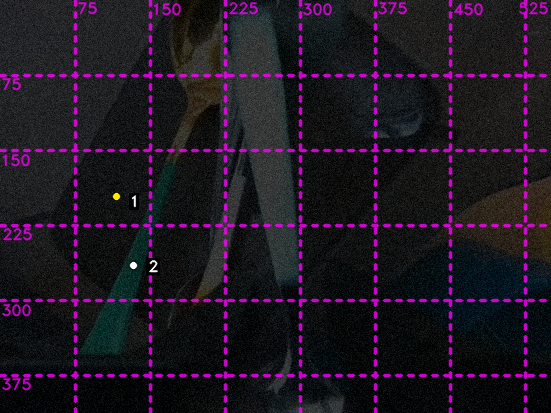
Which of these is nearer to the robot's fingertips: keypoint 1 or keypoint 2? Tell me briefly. keypoint 2
